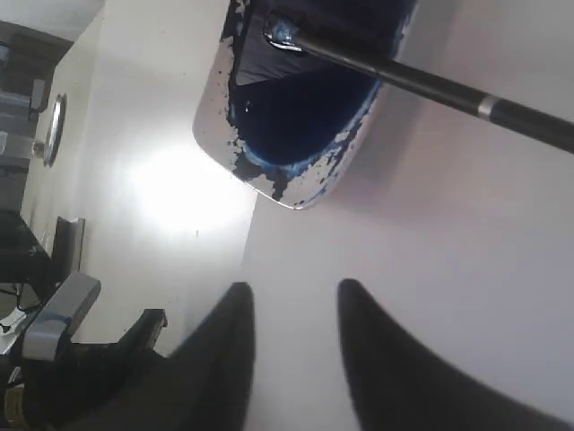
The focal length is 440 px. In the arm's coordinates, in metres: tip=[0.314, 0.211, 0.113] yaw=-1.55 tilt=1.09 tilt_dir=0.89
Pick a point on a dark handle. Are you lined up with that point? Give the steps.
Dark handle: pixel (517, 117)
Going straight down, the gripper lands at: (508, 320)
Offset right in the image ≈ 0.029 m
Offset up in the image ≈ 0.070 m
Image right, in the arm's axes = (cos(yaw), sin(yaw)) = (cos(-1.55), sin(-1.55)) = (0.021, -1.000)
Image up, in the arm's axes = (-sin(yaw), cos(yaw)) = (1.000, 0.021)
Move = offset right × image right + offset up × image up = 0.029 × (0.021, -1.000) + 0.070 × (1.000, 0.021) = (0.071, -0.028) m
Goal = tip + move = (0.314, 0.211) + (0.071, -0.028) = (0.385, 0.183) m
Length of the move = √(0.071² + (-0.028)²) = 0.076 m
Lined up (within 0.02 m)? 0.076 ≥ 0.02, so no
